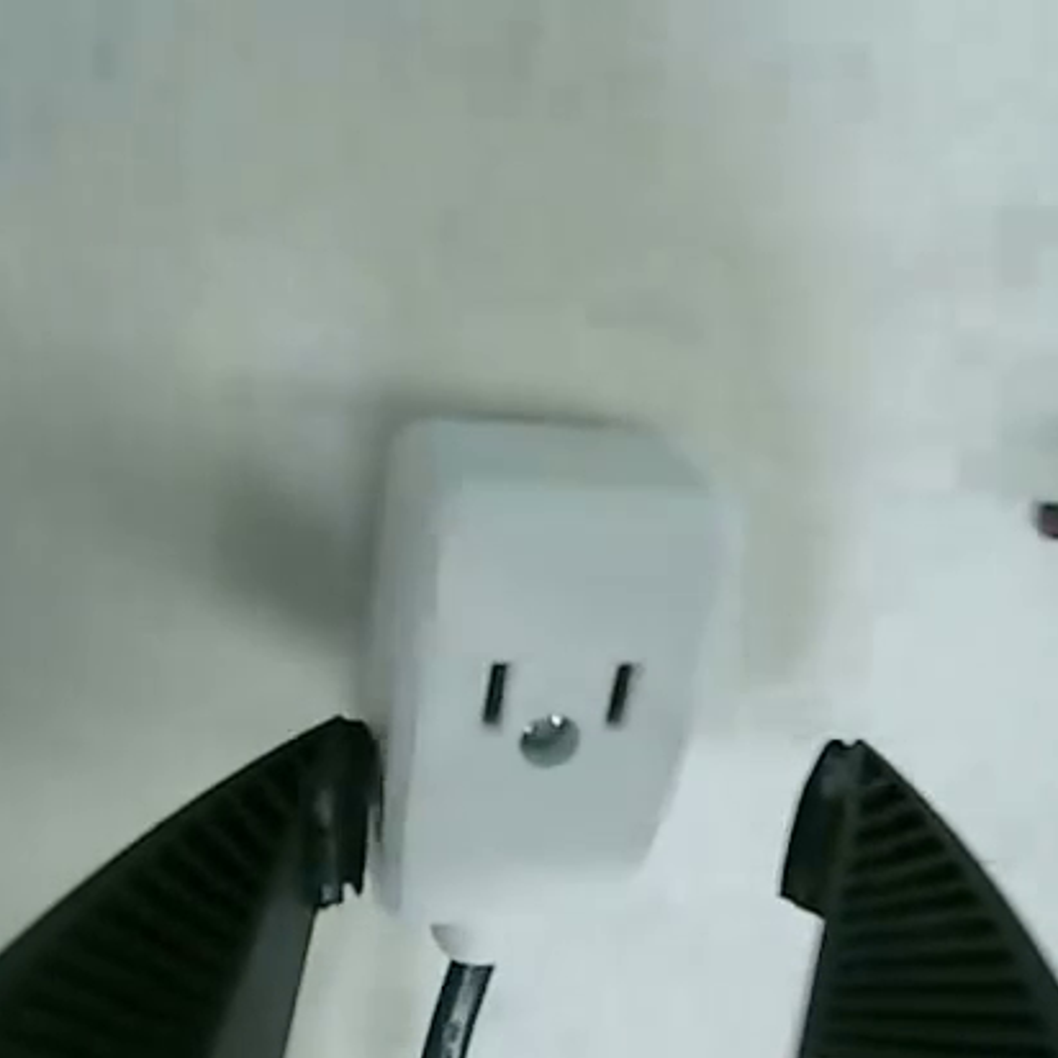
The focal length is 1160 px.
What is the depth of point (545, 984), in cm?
16.0
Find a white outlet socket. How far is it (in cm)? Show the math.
Location: (545, 668)
Endpoints: (529, 911), (558, 424)
Span in pixels = √((558 - 529)² + (911 - 424)²) = 488 px
Real span ≈ 5.2 cm
Distance from the camera = focal length × real span / span in pixels = 1160 × 5.2 / 488 = 12.4 cm
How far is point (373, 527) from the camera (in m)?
0.13
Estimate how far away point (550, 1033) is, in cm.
16.4
